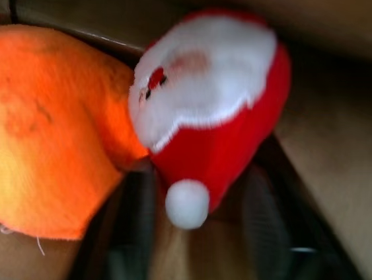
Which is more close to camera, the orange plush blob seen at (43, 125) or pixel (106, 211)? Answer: Pixel (106, 211).
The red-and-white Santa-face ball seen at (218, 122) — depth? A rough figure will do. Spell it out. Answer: Eight centimetres.
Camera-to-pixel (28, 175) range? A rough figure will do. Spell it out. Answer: Nine centimetres.
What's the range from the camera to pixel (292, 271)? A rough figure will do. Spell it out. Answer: Seven centimetres.
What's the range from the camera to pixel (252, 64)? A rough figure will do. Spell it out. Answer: Eight centimetres.
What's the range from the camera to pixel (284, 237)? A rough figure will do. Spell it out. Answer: Seven centimetres.
